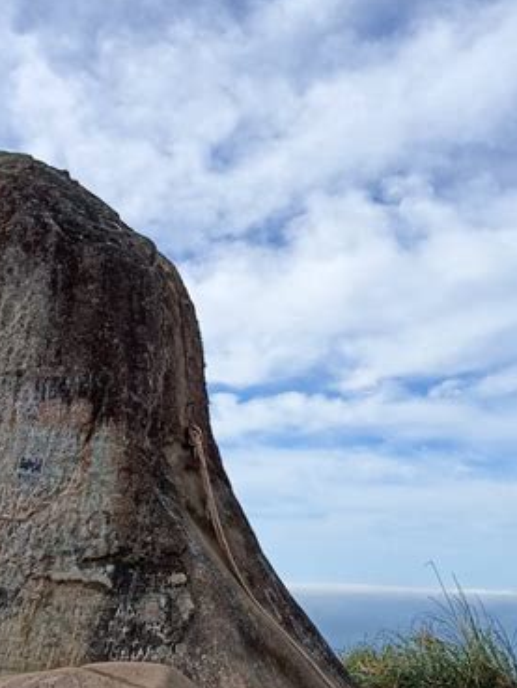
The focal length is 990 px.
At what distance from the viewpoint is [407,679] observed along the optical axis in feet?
24.9

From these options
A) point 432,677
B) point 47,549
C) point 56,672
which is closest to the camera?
point 56,672

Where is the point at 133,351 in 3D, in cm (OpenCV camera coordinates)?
(-72, 4, 572)

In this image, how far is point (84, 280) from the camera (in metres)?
5.78

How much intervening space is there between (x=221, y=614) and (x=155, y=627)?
34 cm

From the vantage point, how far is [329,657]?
6032 mm

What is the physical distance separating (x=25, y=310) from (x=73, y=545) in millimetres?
1449

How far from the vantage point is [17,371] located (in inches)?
222

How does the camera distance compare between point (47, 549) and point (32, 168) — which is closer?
point (47, 549)

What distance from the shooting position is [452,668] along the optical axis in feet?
24.6

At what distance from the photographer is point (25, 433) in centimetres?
546

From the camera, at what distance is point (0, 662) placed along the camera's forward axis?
4926 millimetres

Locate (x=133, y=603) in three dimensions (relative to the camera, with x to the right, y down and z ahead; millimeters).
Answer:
(-639, 1324, 4988)

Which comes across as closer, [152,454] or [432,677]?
[152,454]

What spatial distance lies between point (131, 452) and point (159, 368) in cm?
60

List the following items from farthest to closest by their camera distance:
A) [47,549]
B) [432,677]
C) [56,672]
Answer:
1. [432,677]
2. [47,549]
3. [56,672]

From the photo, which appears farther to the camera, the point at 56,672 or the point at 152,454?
the point at 152,454

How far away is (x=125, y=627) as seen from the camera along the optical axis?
16.2 ft

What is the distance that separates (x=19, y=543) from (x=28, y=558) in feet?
0.36

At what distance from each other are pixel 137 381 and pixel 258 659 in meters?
1.71

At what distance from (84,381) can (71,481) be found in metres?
0.59

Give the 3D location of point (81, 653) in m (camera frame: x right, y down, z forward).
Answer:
(-0.89, 1.55, 4.87)

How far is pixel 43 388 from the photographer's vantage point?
555 centimetres
